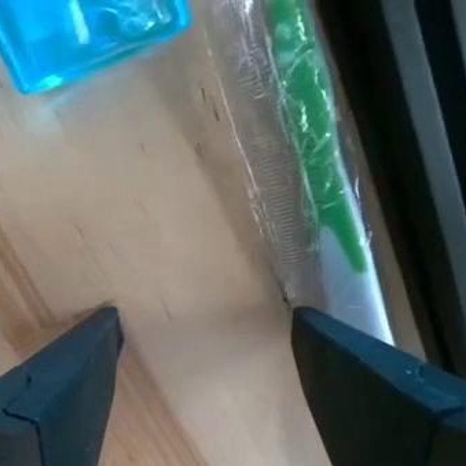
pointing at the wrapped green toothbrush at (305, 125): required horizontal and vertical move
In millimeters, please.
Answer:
right by 16 / up by 48
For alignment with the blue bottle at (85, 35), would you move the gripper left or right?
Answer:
left
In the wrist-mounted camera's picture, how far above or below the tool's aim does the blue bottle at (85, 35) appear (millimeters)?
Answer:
up by 63
